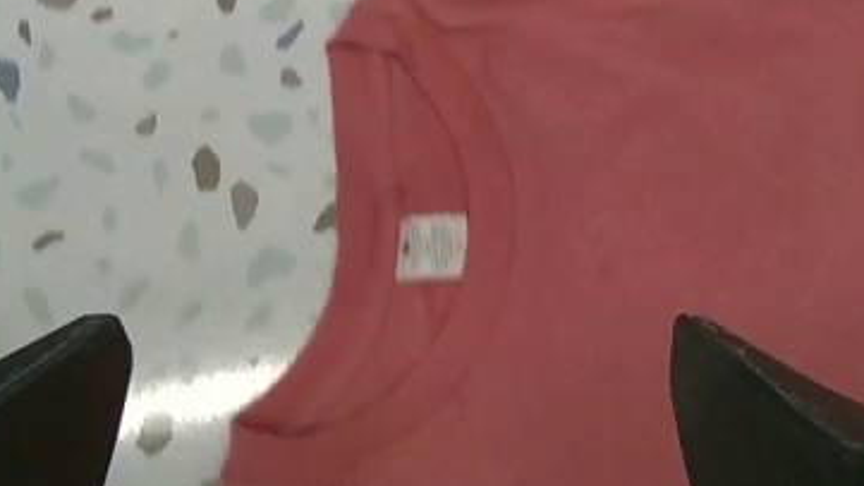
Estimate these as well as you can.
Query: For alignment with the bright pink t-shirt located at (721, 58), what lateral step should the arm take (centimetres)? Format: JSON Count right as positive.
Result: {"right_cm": 13.0}
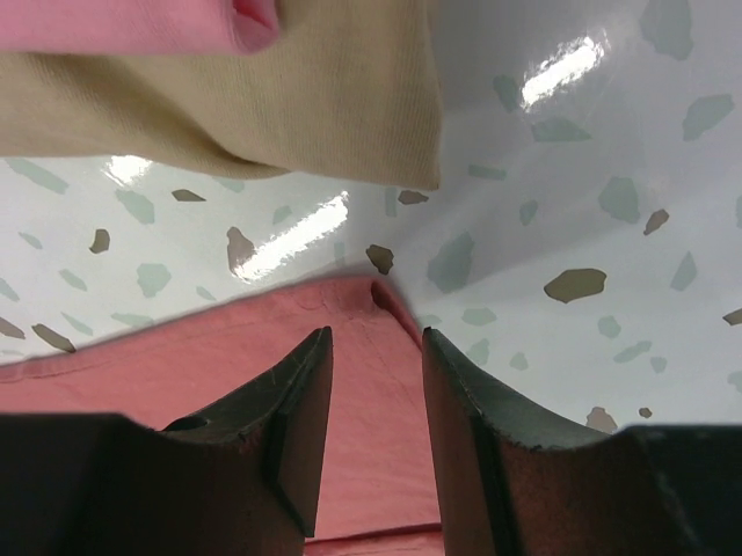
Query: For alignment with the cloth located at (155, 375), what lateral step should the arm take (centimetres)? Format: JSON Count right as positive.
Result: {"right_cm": -10.4}
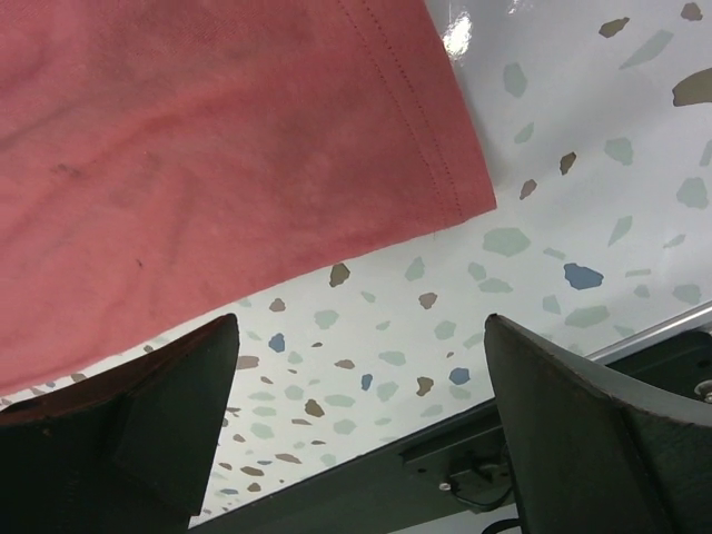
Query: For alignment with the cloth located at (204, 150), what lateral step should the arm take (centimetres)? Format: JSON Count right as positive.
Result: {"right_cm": -6.0}
